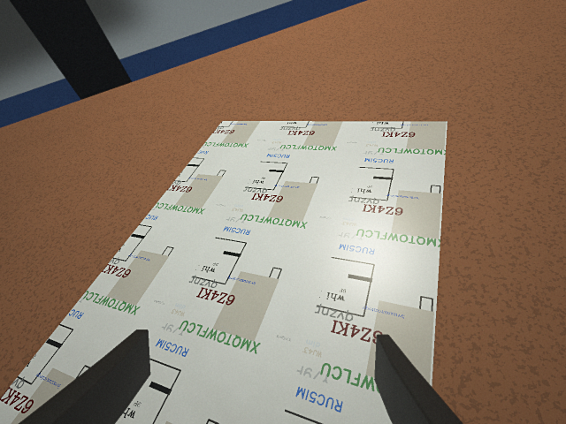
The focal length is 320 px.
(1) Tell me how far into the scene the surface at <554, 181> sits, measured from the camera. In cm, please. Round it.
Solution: approx. 19 centimetres
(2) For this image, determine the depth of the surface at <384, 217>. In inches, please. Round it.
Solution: approx. 8 inches
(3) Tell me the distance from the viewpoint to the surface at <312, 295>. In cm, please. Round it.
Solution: approx. 17 centimetres
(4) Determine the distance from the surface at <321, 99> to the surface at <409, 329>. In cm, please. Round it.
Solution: approx. 24 centimetres
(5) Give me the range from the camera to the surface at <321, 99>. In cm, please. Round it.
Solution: approx. 32 centimetres
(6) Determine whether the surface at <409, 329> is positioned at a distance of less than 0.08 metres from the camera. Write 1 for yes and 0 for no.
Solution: 0
